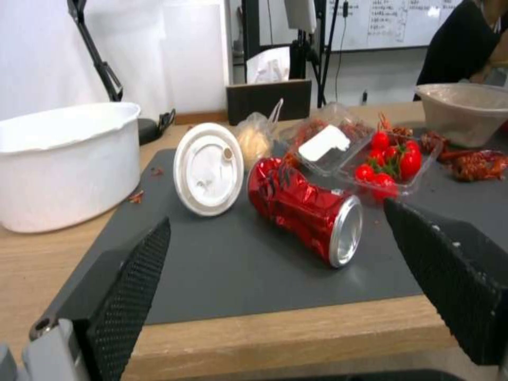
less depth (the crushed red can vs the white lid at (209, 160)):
crushed red can
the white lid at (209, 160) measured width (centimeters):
9
